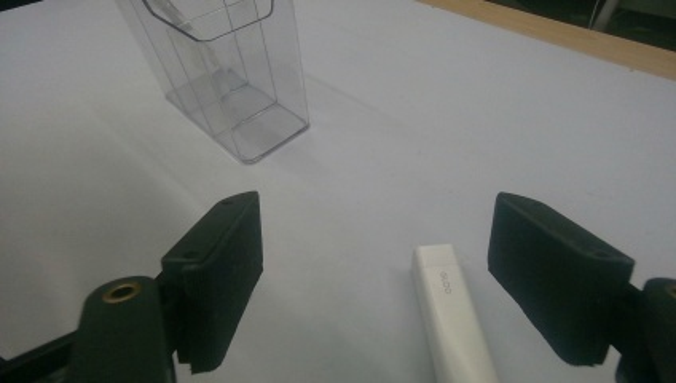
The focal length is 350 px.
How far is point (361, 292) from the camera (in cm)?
17.3
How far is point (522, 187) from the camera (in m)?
0.212
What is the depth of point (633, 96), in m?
0.266
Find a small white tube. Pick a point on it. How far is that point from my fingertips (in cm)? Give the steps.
Where the fingertips would meet: pixel (365, 211), depth ≈ 11.2 cm
Small white tube: pixel (463, 364), depth ≈ 12.9 cm
Forward = object depth - fingertip depth = 12.9 - 11.2 = 1.7 cm
Right of the fingertips ≈ 3.8 cm
Down from the fingertips ≈ 5.8 cm
Straight-line distance = sqrt(forward^2 + right^2 + down^2) = sqrt(1.7^2 + 3.8^2 + 5.8^2) = 7.1 cm
